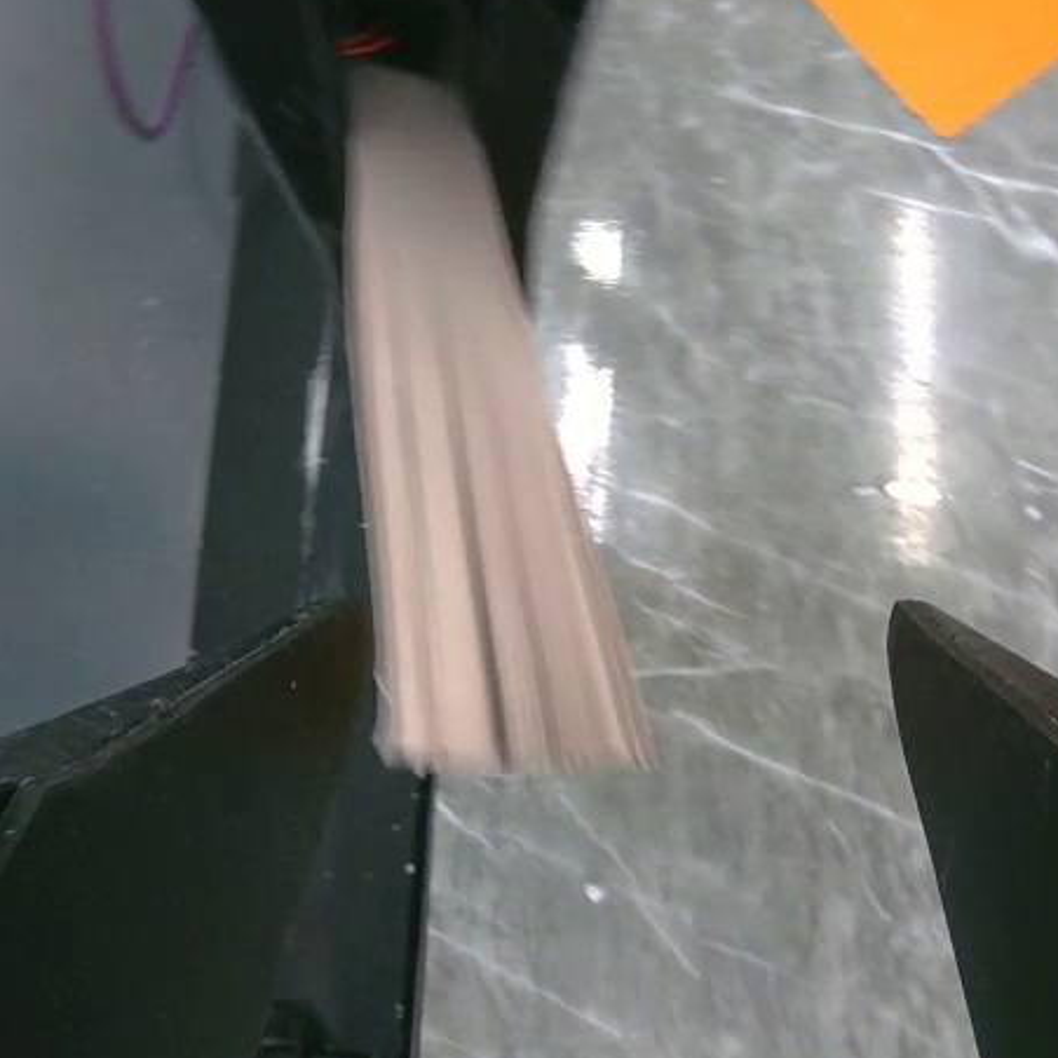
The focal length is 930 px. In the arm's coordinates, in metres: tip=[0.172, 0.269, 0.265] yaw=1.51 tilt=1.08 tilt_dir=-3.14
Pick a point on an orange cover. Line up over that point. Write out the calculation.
Orange cover: pixel (960, 24)
Where the gripper would land: (620, 621)
Error right in the picture ≈ 0.117 m
Error up in the picture ≈ 0.299 m
Picture right, in the arm's axes = (cos(yaw), sin(yaw)) = (cos(1.51), sin(1.51)) = (0.061, 0.998)
Picture up, in the arm's axes = (-sin(yaw), cos(yaw)) = (-0.998, 0.061)
Move = error right * picture right + error up * picture up = 0.117 * (0.061, 0.998) + 0.299 * (-0.998, 0.061) = (-0.291, 0.135) m
New position = tip + move = (0.172, 0.269) + (-0.291, 0.135) = (-0.119, 0.404) m
Length of the move = sqrt((-0.291)^2 + 0.135^2) = 0.321 m
Already lined up (within 0.02 m)? 0.321 >= 0.02, so no
